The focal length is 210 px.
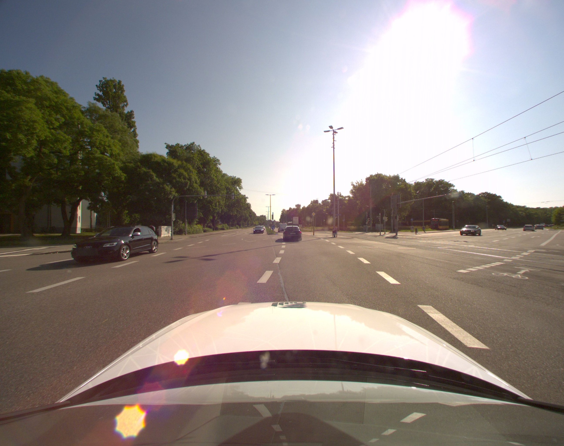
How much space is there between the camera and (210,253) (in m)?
12.3

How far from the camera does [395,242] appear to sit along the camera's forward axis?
2049 centimetres

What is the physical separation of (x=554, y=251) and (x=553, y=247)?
3894 mm

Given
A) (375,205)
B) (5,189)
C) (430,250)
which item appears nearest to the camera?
(430,250)

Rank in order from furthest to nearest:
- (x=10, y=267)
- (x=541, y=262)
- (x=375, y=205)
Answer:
1. (x=375, y=205)
2. (x=541, y=262)
3. (x=10, y=267)

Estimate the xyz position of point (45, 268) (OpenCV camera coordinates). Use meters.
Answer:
(-9.49, 1.83, 8.33)

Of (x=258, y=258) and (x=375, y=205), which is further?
(x=375, y=205)

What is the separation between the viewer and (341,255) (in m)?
10.9

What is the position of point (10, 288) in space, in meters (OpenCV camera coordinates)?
(-7.27, 1.75, 5.58)

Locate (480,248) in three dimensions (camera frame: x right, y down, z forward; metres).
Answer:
(14.01, 1.91, 15.20)

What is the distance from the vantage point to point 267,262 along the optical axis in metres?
8.82

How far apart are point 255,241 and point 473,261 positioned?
16359 mm

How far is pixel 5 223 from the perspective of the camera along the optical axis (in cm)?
3847

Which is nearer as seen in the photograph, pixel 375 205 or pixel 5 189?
pixel 5 189

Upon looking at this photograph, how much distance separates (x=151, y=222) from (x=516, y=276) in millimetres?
35394

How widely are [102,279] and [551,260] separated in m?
18.9

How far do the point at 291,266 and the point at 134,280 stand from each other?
495 centimetres

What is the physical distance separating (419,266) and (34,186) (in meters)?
38.4

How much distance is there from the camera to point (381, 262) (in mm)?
8747

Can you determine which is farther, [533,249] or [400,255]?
[533,249]

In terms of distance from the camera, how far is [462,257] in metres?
11.3

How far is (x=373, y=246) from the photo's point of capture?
16.6 metres

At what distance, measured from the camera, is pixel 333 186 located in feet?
92.1
